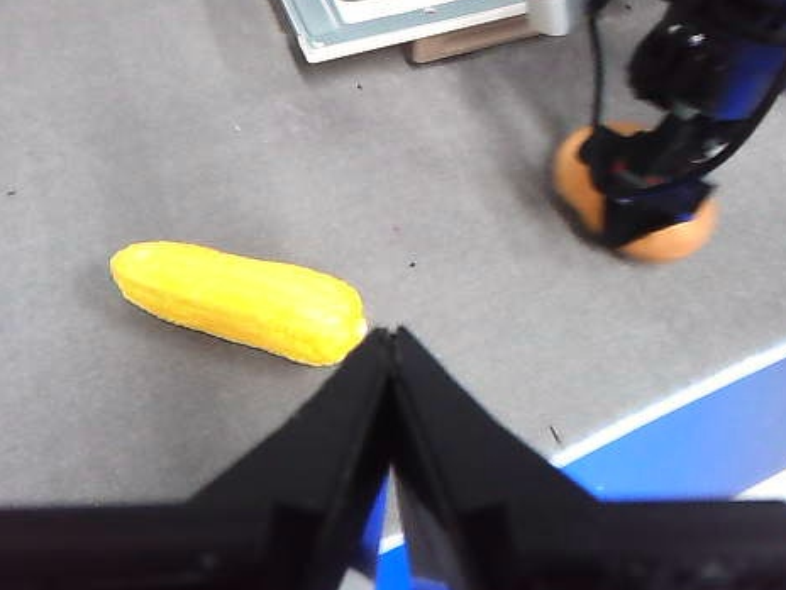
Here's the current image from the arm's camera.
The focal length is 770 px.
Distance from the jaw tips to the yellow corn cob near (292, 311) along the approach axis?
The yellow corn cob near (292, 311): 21.9 cm.
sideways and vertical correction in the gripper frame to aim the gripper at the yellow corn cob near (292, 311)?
You'd move 4.7 cm to the left and 10.8 cm down.
